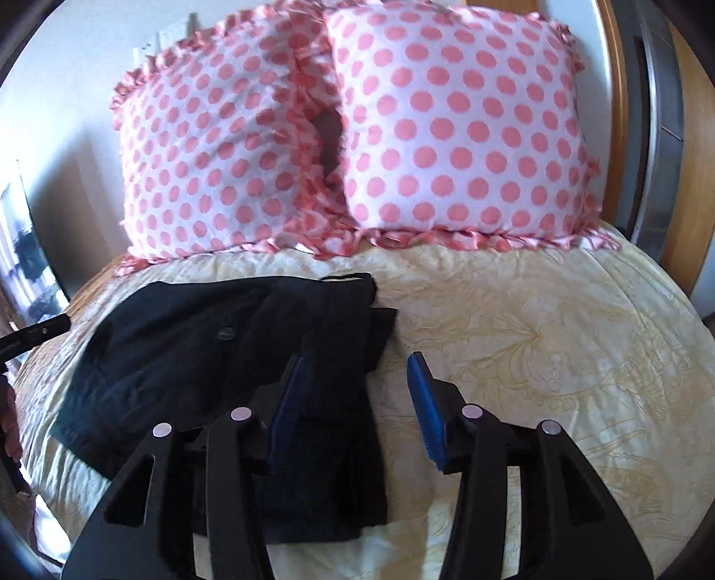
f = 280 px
which one closer to camera, the point at (411, 500) or the point at (523, 425)?
point at (411, 500)
From this vantage point, how far off is the point at (453, 101) (inches)? Leave out the unit.
10.2
camera to the point at (308, 361) distance pls
(in inches) Leave out the unit.
6.7
Guess how far the point at (499, 165) is from the lens. (in inches) Leave out the unit.
11.1
Which is the more distant of the point at (326, 149) and the point at (496, 372)?
point at (326, 149)
Can you measure the point at (308, 361) to the point at (453, 101) (inches)? Leave out the unit.
12.6
How long would a straight line from the point at (411, 500) to the point at (499, 165) be (inches)? Leave out the unit.
13.7
